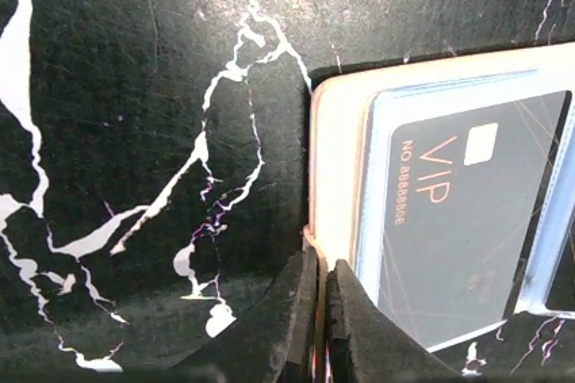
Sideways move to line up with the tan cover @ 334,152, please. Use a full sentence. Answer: The lateral shift required before the jaws line up with the tan cover @ 334,152 is 4 millimetres to the right.
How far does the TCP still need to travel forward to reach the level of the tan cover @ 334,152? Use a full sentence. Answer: Along the gripper's pointing direction, the tan cover @ 334,152 lies ahead of the fingertips by 15 millimetres.
